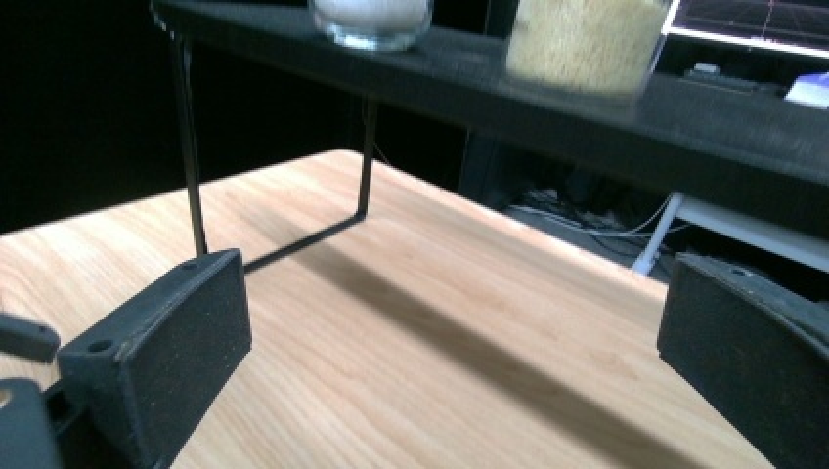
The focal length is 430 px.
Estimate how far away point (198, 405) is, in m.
0.07
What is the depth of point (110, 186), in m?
1.15
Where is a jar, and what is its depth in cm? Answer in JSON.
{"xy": [370, 24], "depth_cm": 18.8}
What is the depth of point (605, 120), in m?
0.13
